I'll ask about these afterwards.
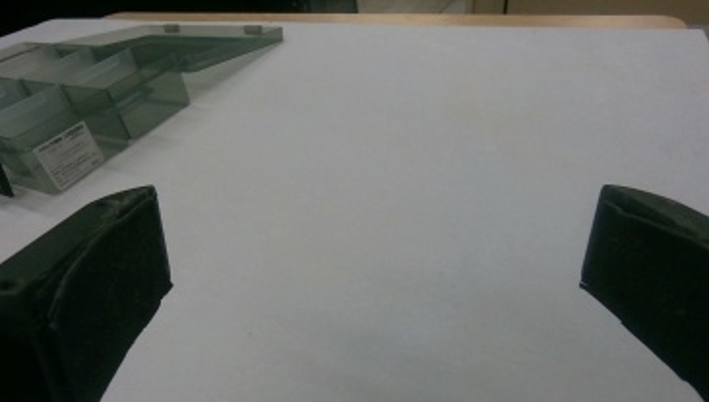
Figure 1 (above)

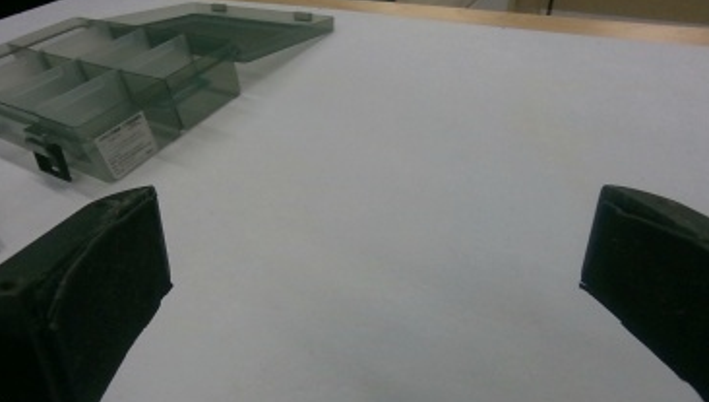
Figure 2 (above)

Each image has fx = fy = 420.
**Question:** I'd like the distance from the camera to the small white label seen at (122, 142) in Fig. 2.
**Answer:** ~0.251 meters

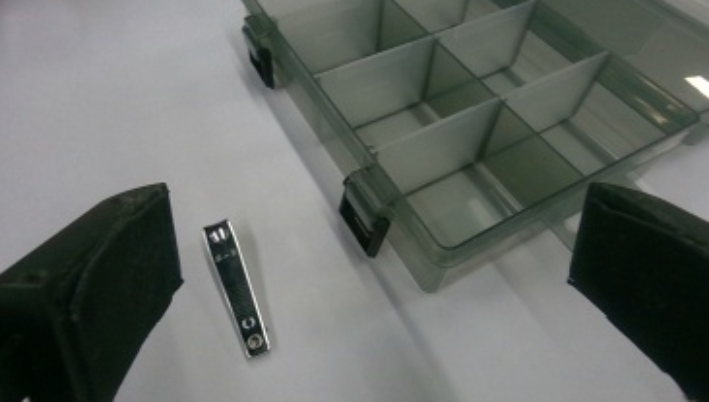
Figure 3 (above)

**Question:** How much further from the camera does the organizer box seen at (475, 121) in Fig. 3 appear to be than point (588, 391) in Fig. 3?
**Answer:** ~0.027 meters

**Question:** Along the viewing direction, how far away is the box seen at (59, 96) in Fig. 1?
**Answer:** ~0.282 meters

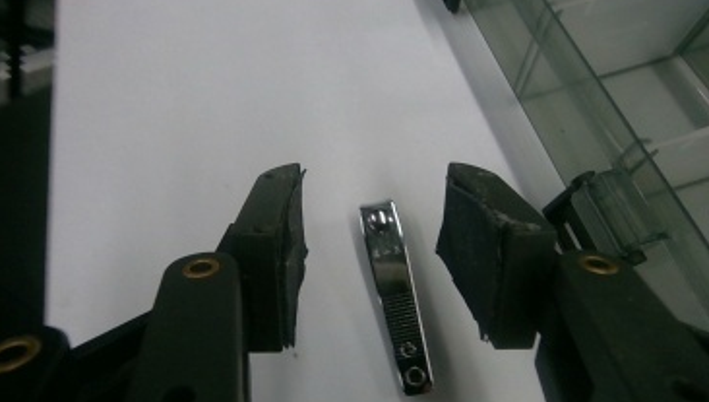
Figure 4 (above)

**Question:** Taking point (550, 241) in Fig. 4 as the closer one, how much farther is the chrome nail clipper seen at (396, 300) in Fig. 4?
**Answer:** ~0.049 meters

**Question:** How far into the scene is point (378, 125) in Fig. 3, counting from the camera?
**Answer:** ~0.221 meters

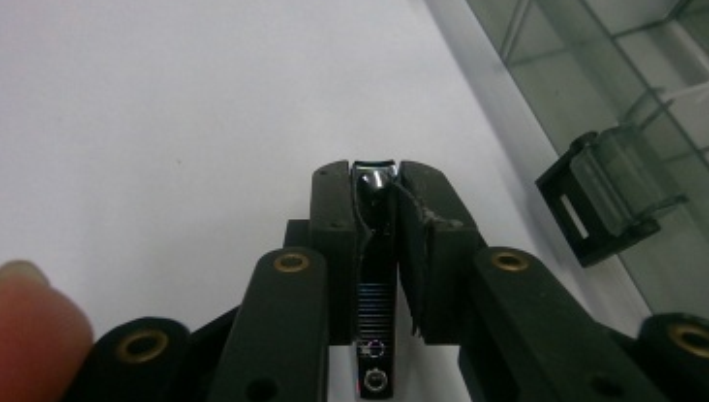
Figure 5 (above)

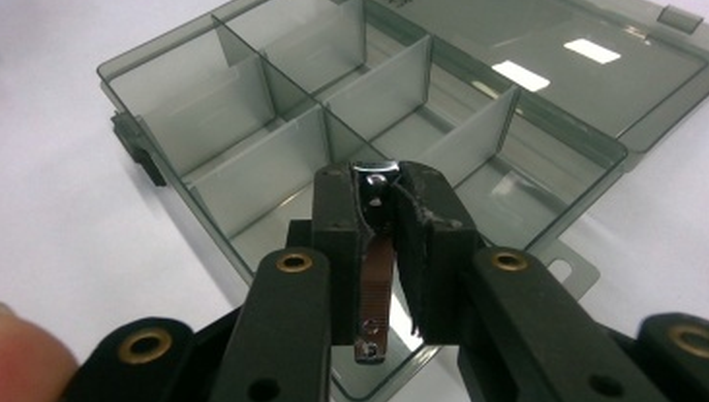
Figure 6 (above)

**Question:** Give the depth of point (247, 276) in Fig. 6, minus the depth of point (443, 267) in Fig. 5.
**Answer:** 0.054 meters

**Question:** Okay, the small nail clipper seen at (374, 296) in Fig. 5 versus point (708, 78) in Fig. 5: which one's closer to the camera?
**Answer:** The small nail clipper seen at (374, 296) in Fig. 5

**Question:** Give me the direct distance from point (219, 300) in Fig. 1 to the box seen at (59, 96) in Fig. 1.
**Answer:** ~0.214 meters

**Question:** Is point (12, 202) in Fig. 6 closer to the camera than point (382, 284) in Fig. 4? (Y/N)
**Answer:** N

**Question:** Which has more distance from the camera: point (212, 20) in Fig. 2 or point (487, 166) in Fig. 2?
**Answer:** Point (212, 20) in Fig. 2

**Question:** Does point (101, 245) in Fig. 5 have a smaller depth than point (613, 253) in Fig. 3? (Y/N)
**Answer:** N

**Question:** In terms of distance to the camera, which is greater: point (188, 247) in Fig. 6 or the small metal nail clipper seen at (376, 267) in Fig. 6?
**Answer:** Point (188, 247) in Fig. 6

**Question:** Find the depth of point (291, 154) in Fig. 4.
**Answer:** ~0.158 meters

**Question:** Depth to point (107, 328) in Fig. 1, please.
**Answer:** ~0.066 meters

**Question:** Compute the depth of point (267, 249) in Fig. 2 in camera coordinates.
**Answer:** ~0.205 meters

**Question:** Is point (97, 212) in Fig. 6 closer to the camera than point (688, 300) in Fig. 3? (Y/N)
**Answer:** N

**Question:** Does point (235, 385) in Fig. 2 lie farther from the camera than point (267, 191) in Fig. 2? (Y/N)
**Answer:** N

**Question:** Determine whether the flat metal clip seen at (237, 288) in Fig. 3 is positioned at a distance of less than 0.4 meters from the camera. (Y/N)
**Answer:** Y

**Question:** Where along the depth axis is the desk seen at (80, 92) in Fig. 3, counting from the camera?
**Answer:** ~0.237 meters

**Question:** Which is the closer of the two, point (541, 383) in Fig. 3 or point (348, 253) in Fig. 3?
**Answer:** Point (541, 383) in Fig. 3

